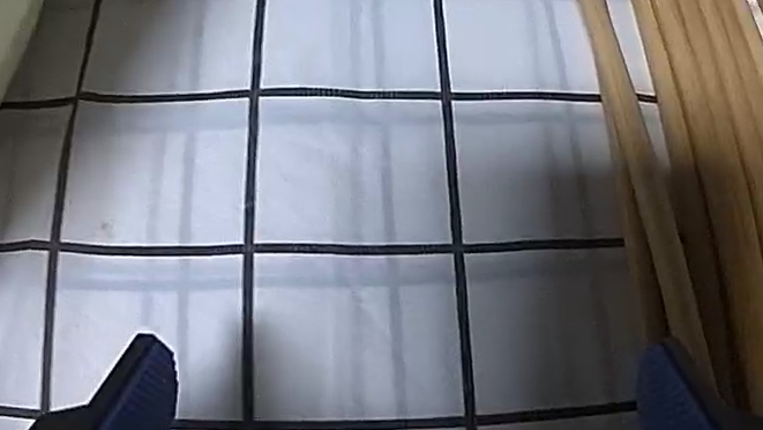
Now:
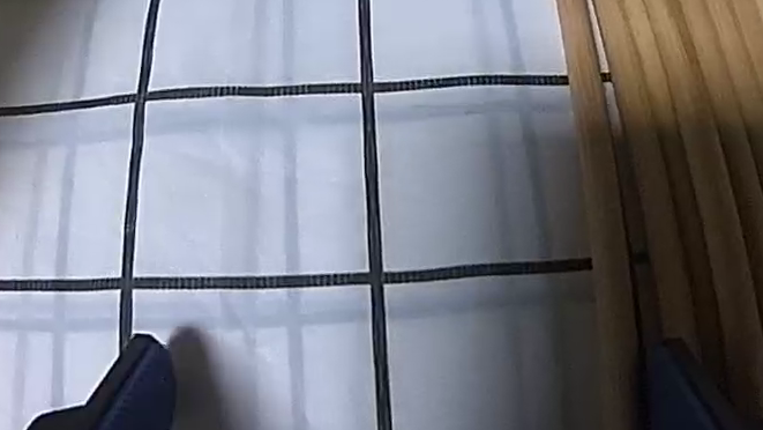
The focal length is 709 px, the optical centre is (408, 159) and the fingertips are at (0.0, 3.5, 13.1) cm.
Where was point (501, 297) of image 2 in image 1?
[556, 265]
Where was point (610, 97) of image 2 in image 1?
[643, 114]
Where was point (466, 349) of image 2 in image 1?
[530, 305]
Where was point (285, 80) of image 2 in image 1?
[379, 86]
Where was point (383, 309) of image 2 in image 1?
[464, 273]
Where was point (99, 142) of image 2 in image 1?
[217, 130]
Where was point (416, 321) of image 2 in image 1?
[490, 283]
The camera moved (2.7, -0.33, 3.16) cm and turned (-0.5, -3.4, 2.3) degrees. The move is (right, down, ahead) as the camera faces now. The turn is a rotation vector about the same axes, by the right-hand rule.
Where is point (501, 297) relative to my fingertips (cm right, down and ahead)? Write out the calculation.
In image 1: (556, 265)
Lens distortion: small
Corrected for the turn = (556, 265) rotated by (0.5, 3.4, -2.3) degrees = (604, 253)
Parallax in x = 604 − 501 = 103 px
Pixels from centre = 604 − 408 = 196 px
Depth = (focal length × move right − pixels from centre × move ahead) / parallax = (709 × 2.7 − 196 × 3.16) / 103 = (1914.3 − 619.36) / 103 = 1294.94 / 103 = 12.6 cm
Right of the camera = (x − centre x) × depth / focal length = (501 − 408) × 12.6 / 709 = 1.7 cm
Down from the camera = (y − centre y) × depth / focal length = (297 − 159) × 12.6 / 709 = 2.5 cm
From the fingertips = (right, down, depth) − fingertips = (1.7, 2.5, 12.6) − (0.0, 3.5, 13.1) = (1.7, -1.0, -0.5) cm
Between the fingers? maybe
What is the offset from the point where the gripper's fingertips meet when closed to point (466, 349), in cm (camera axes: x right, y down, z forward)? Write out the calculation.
In image 1: (530, 305)
Lens distortion: small
Corrected for the turn = (530, 305) rotated by (0.5, 3.4, -2.3) degrees = (579, 294)
Parallax in x = 579 − 466 = 113 px
Pixels from centre = 579 − 408 = 171 px
Depth = (focal length × move right − pixels from centre × move ahead) / parallax = (709 × 2.7 − 171 × 3.16) / 113 = (1914.3 − 540.36) / 113 = 1373.94 / 113 = 12.2 cm
Right of the camera = (x − centre x) × depth / focal length = (466 − 408) × 12.2 / 709 = 1.0 cm
Down from the camera = (y − centre y) × depth / focal length = (349 − 159) × 12.2 / 709 = 3.3 cm
From the fingertips = (right, down, depth) − fingertips = (1.0, 3.3, 12.2) − (0.0, 3.5, 13.1) = (1.0, -0.2, -0.9) cm
Between the fingers? yes
